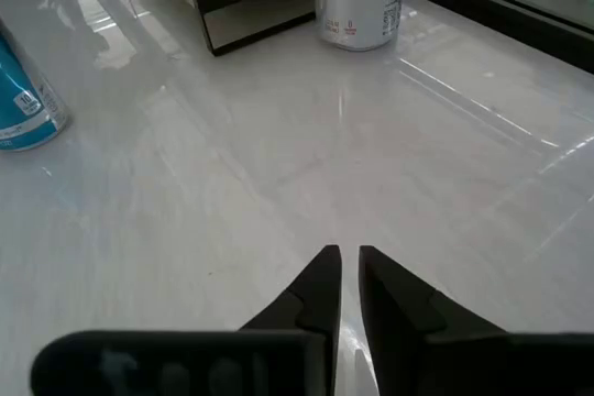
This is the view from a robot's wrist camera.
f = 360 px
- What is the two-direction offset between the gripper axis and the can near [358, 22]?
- 1.9 cm to the right / 8.7 cm up
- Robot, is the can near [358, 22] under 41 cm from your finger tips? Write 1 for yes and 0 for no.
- 1
